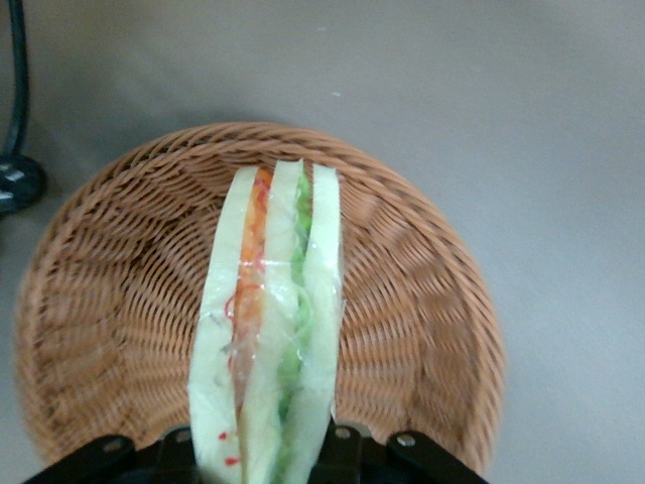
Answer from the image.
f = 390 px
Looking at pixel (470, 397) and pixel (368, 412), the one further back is pixel (368, 412).
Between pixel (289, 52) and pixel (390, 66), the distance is 0.066 meters.
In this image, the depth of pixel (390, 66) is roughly 0.252 meters.
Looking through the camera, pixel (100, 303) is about 0.262 meters away.
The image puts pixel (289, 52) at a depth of 0.256 meters.
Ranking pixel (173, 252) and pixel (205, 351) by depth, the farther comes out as pixel (173, 252).
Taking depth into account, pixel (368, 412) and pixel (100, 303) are 0.196 meters apart.
